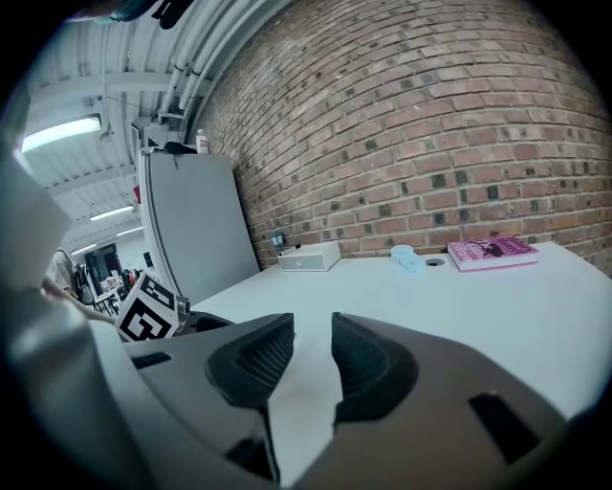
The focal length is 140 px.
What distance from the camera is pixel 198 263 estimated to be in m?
0.631

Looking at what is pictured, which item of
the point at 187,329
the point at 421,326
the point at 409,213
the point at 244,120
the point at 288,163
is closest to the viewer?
the point at 187,329

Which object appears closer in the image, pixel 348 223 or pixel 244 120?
pixel 348 223

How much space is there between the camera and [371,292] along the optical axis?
1.055 feet

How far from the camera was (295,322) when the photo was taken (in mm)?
292

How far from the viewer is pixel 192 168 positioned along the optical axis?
61.6cm

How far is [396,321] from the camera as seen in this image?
0.214m

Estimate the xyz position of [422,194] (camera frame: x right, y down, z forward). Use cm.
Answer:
(35.6, -15.8, 38.2)

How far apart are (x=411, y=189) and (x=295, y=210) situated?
19.65 inches

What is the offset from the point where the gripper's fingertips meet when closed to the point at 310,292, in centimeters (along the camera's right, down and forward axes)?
(0.6, 8.6, 29.9)

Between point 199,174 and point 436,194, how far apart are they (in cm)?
108.4

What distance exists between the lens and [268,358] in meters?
0.076

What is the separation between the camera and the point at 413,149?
35.2cm

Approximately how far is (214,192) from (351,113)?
0.794 meters

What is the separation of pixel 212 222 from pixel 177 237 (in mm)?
207

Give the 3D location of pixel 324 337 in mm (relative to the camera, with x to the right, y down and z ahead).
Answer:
(25, 165, 230)

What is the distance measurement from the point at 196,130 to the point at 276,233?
72.76 inches

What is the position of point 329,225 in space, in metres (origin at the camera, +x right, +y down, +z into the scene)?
(0.081, -0.081, 0.616)

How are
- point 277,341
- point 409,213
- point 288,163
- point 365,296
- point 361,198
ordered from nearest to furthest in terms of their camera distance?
1. point 277,341
2. point 365,296
3. point 409,213
4. point 361,198
5. point 288,163

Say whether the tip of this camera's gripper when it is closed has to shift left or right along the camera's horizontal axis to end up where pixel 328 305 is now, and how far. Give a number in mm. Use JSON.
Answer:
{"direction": "right", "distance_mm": 48}

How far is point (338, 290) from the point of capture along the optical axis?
0.373 metres

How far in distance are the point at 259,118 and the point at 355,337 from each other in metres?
1.019

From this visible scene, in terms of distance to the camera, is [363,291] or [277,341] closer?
[277,341]

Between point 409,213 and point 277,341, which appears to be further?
point 409,213

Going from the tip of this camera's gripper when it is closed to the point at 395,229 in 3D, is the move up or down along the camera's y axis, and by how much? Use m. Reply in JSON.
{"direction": "up", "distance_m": 0.106}

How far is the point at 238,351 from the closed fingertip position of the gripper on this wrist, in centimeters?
5.7

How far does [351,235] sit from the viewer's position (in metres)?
0.571
